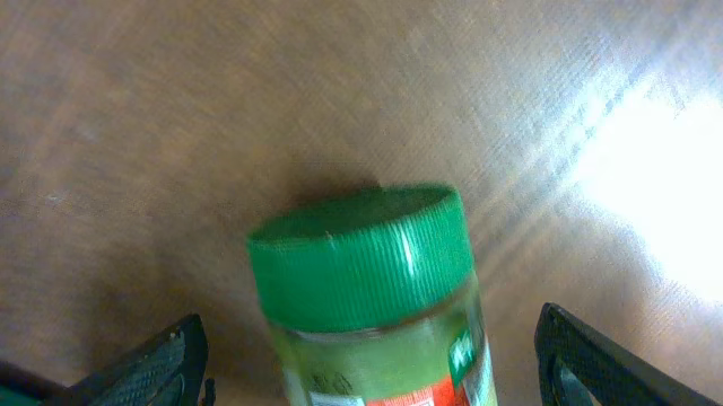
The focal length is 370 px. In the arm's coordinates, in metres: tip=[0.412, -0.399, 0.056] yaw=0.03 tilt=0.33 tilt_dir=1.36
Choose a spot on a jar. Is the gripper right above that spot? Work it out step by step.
Jar: pixel (363, 264)
Going straight down, the gripper lands at: (358, 333)
Error right in the image ~ 0.001 m
Error up in the image ~ 0.020 m
Image right, in the arm's axes = (cos(yaw), sin(yaw)) = (cos(0.03), sin(0.03)) = (1.000, 0.030)
Image up, in the arm's axes = (-sin(yaw), cos(yaw)) = (-0.030, 1.000)
Move = error right * image right + error up * image up = 0.001 * (1.000, 0.030) + 0.020 * (-0.030, 1.000) = (0.000, 0.020) m
Goal = tip + move = (0.412, -0.399) + (0.000, 0.020) = (0.412, -0.379) m
Length of the move = sqrt(0.000**2 + 0.020**2) = 0.02000 m
Lined up (within 0.02 m)? 0.02000 >= 0.02, so no
